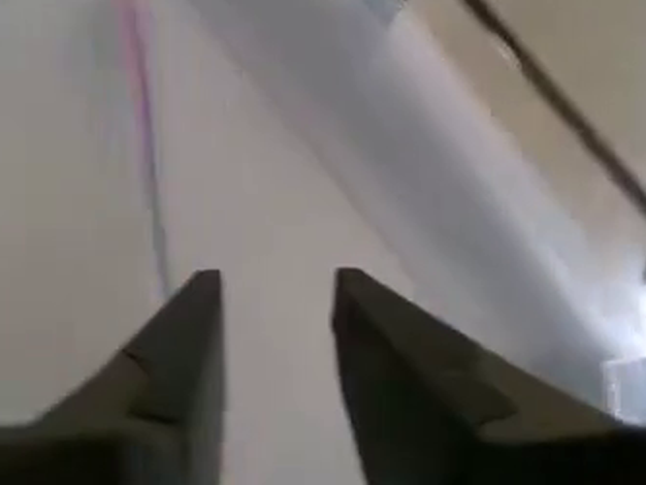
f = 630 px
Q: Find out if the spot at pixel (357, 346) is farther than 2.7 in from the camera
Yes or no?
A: yes
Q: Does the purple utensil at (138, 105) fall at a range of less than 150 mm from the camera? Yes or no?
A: no
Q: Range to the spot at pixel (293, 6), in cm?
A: about 21.9 cm
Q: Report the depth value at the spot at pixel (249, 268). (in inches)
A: about 8.4 in
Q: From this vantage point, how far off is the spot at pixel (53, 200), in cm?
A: about 18.3 cm
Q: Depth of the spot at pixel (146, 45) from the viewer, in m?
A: about 0.208 m
